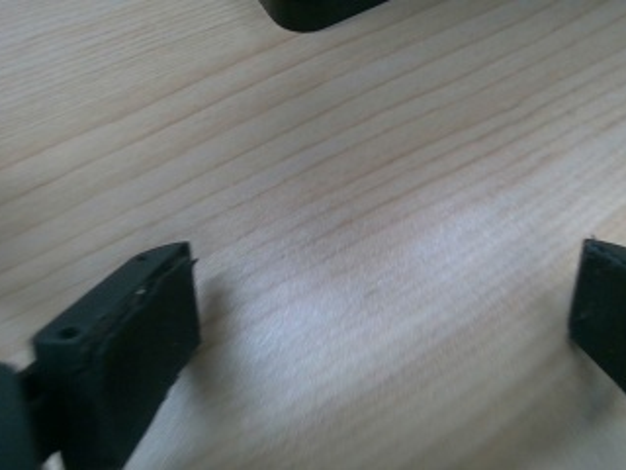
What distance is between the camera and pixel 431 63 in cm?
13.0

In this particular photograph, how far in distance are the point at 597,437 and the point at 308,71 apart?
12.3cm

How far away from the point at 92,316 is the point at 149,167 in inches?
2.72

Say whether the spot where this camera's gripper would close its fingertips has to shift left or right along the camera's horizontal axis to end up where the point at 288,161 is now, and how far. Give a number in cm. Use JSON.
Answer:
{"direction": "left", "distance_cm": 2.3}

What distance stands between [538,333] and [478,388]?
0.066ft

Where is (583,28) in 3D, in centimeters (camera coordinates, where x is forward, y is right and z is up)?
(13.0, 8.7, 6.7)

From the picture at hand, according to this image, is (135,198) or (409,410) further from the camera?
(135,198)

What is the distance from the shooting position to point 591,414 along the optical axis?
9.1cm

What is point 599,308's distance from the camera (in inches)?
3.01

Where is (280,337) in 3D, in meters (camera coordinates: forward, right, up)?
(0.103, -0.008, -0.025)

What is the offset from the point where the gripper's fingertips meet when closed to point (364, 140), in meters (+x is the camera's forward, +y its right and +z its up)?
(0.009, -0.002, 0.035)

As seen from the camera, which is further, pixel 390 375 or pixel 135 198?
pixel 135 198

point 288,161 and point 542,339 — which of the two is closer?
point 542,339

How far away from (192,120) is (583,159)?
0.372ft

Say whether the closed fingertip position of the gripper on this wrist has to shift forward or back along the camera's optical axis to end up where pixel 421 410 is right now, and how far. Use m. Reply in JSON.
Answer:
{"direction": "back", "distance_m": 0.018}

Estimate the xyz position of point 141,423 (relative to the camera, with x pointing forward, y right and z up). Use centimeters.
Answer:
(7.0, -2.8, -3.1)

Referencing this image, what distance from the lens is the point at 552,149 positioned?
11.6cm

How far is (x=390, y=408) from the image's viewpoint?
9.6 centimetres

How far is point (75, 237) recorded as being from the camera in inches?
4.63

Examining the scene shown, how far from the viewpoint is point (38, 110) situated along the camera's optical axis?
0.134 meters

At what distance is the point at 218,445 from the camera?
3.78 inches

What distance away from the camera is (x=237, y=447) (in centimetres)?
9.5

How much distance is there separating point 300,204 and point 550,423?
0.080m

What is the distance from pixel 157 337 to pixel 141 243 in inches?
1.90

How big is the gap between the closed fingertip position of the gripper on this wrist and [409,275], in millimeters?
11
